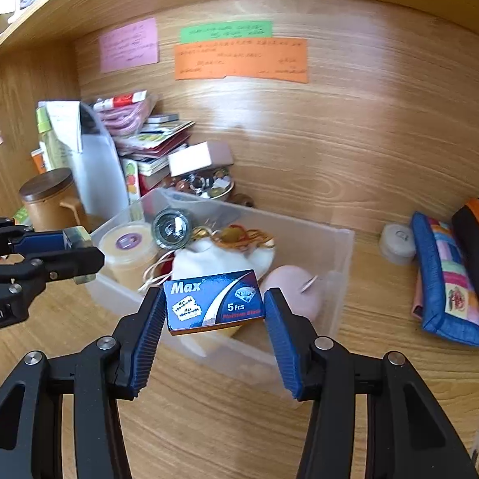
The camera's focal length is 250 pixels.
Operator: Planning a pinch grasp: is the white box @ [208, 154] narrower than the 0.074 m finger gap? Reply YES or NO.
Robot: YES.
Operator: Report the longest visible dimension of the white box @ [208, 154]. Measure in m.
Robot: About 0.098 m, I think.
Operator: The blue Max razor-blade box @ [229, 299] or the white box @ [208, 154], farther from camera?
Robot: I think the white box.
